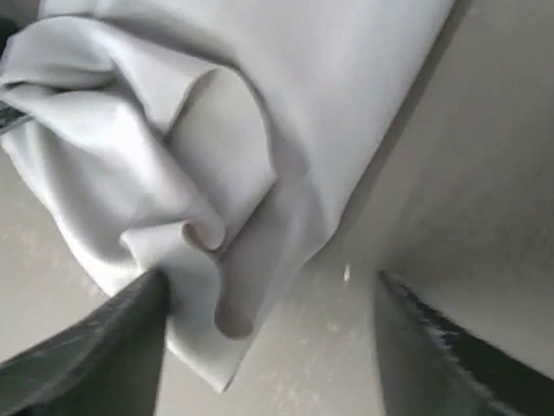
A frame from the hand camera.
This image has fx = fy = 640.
1. Tell me the distance between the point at [419, 200] and the point at [432, 350]. Give it in cm. Round it.
Roughly 5 cm.
2. distance camera the point at [419, 200]
Give it in cm. Round it.
Roughly 14 cm.
3. How far does the point at [476, 296] lie from the point of view of this shot? Give it in cm. Round it.
Roughly 14 cm.
4. Looking at this photo, what's the depth of the point at [389, 158]? Give it in cm. Round it.
Roughly 14 cm.
5. From where this photo was taken, how far away is the point at [197, 109]? Give it in cm. Round it.
Roughly 14 cm.
6. Let me know the depth of the point at [104, 212]. Give it in cm. Round it.
Roughly 16 cm.
7. From the camera's point of view, which is nearer: the point at [493, 223] or the point at [432, 350]?
The point at [432, 350].
8. Roughly how far is the point at [476, 296] from the point at [389, 158] in the actual scene? Give it in cm. Round it.
Roughly 4 cm.
